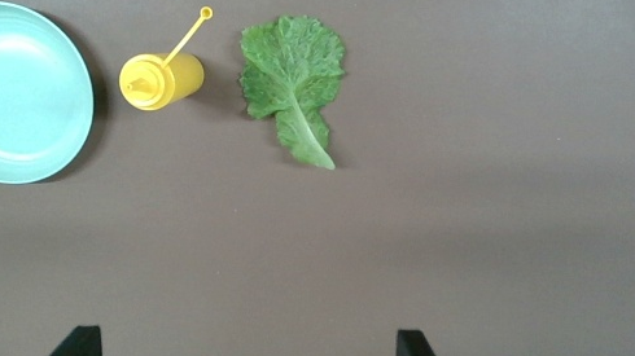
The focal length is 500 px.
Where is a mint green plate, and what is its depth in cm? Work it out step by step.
Pixel: (3, 92)
Opposite edges: (3, 3), (3, 181)
Apparent size = 181 - 3 = 178 px
Physical size: about 19.9 cm
Distance from the camera = focal length * physical size / apparent size = 500 * 19.9 / 178 = 55.9 cm
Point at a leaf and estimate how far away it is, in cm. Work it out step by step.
Pixel: (290, 78)
Opposite edges: (288, 148), (294, 16)
Apparent size = sqrt((294 - 288)^2 + (148 - 16)^2) = 132 px
Physical size: about 14.2 cm
Distance from the camera = focal length * physical size / apparent size = 500 * 14.2 / 132 = 53.8 cm
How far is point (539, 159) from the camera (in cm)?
56.9
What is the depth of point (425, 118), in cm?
56.5
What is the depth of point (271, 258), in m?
0.603
